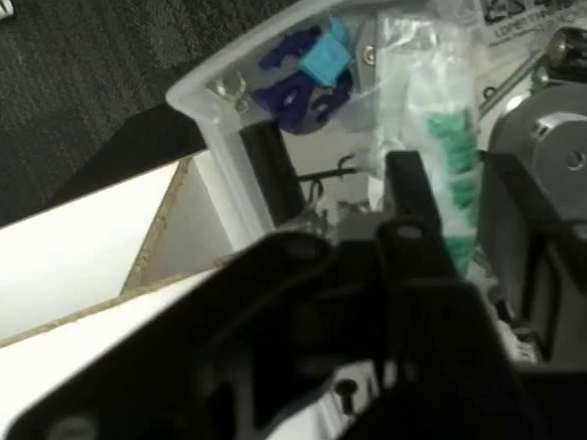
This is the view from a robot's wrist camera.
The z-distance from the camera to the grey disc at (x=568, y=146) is 0.215 metres.
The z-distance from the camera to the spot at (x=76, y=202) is 0.653 metres.
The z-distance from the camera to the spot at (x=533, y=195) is 0.144 metres.
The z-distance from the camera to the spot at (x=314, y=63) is 0.210 metres.
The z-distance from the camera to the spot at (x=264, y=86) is 0.212 metres.
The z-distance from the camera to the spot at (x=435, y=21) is 0.198 metres.
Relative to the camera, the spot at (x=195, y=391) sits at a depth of 0.092 metres.
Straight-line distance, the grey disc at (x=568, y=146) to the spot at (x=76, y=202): 0.517 metres.
